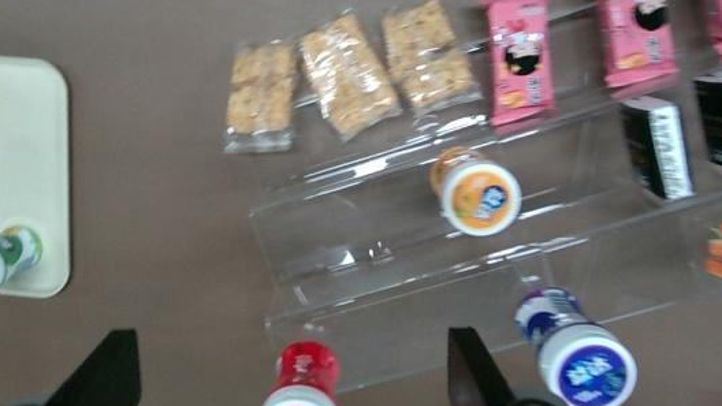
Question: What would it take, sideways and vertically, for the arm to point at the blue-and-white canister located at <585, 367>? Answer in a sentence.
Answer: Relative to where the gripper currently aims, the blue-and-white canister located at <585, 367> lies 17.2 centimeters to the right and 10.7 centimeters down.

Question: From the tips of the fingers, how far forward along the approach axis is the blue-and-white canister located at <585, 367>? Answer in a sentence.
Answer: The fingertips would draw level with the blue-and-white canister located at <585, 367> after a forward move of 16.9 centimeters.

